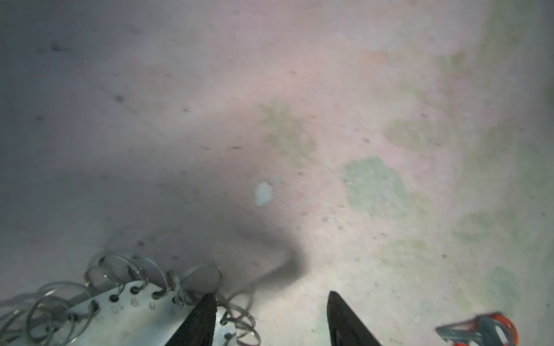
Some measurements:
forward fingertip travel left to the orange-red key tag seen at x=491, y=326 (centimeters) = 2.1
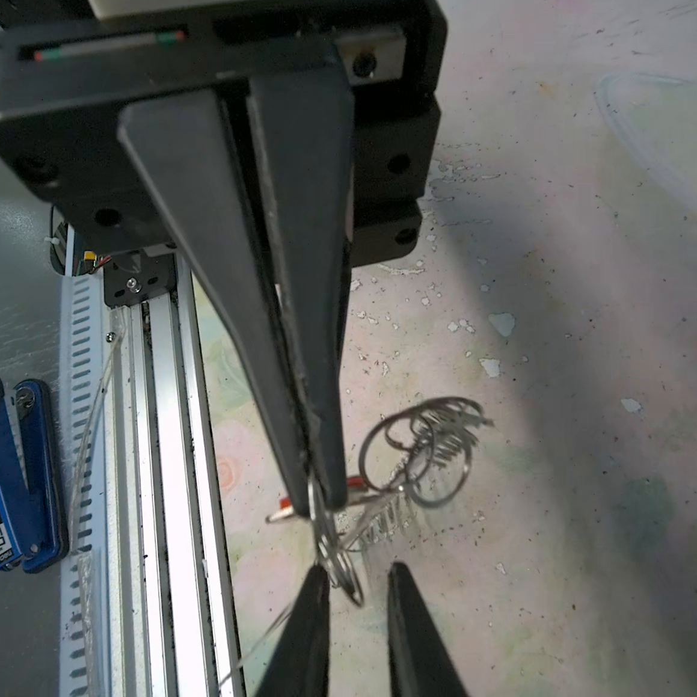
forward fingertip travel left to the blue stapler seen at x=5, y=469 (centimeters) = 17.8
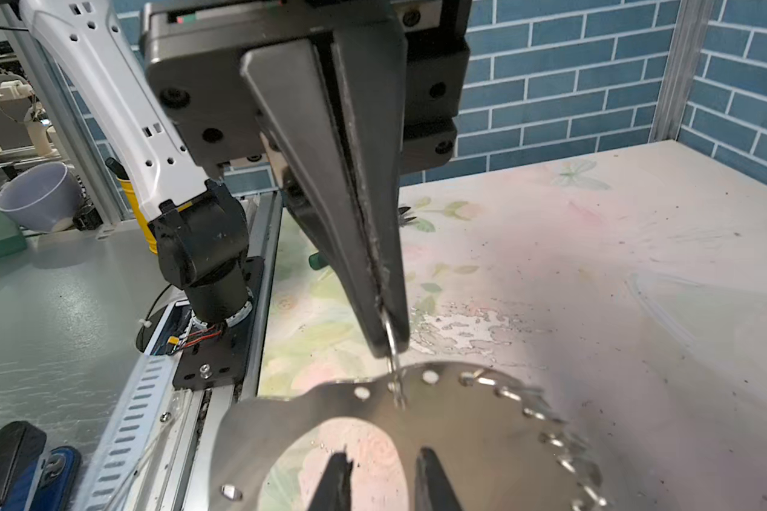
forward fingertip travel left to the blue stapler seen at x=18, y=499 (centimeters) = 12.0
